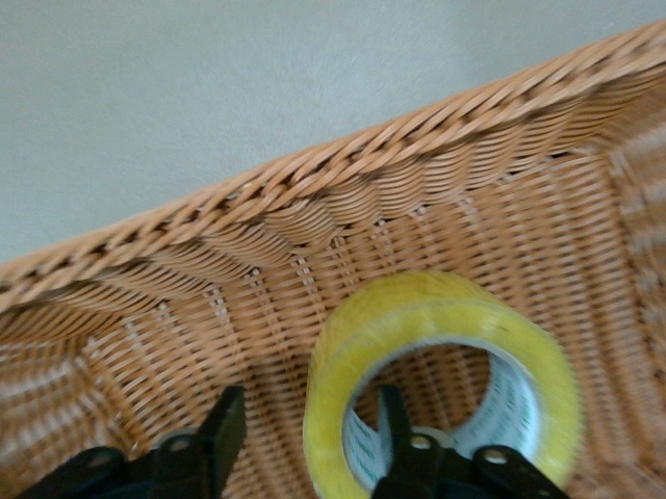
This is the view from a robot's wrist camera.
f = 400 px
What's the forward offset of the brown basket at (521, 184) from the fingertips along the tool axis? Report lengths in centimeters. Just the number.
3.5
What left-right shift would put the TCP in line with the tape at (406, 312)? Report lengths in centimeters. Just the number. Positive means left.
-3.6
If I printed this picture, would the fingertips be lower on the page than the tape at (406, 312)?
yes
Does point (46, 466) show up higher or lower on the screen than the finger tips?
lower
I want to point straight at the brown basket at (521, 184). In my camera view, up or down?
up
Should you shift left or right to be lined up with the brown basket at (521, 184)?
right
